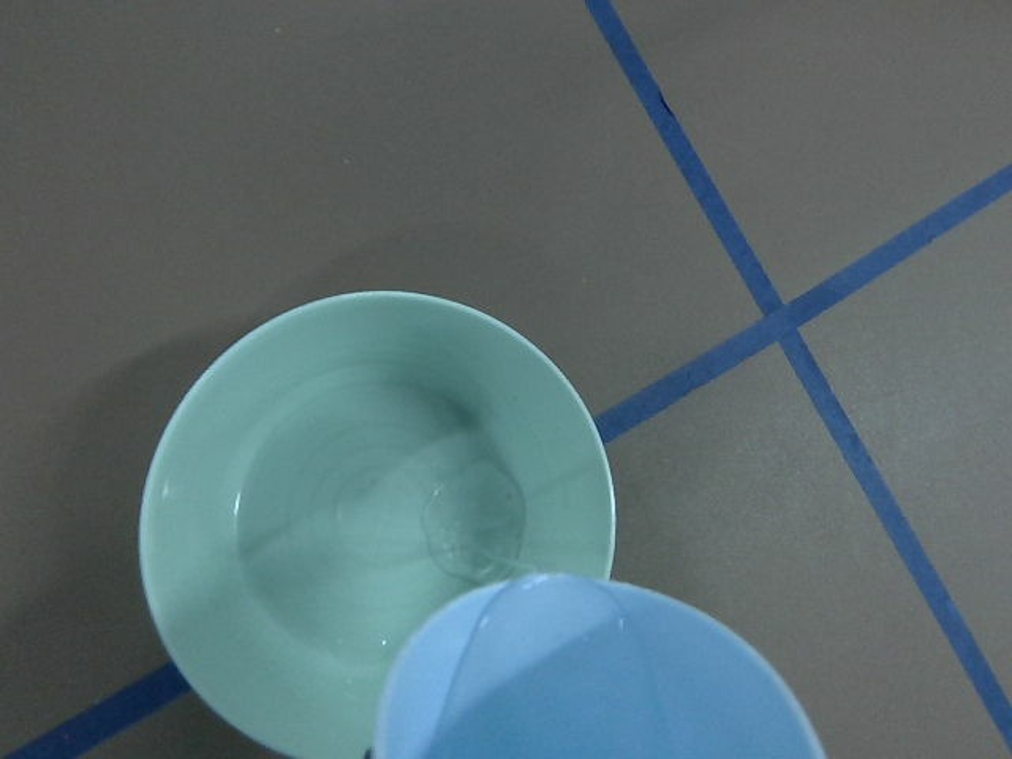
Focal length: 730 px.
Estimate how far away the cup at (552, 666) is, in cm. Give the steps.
Actual span ~ 8.6 cm
Edge pixels: (394, 666), (770, 666)
Span in the image = 770 - 394 = 376 px
Distance from the camera = focal length * actual span / span in the image = 730 * 8.6 / 376 = 16.7 cm
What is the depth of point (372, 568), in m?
0.224
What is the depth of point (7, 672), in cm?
19.9
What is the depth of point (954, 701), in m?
0.267
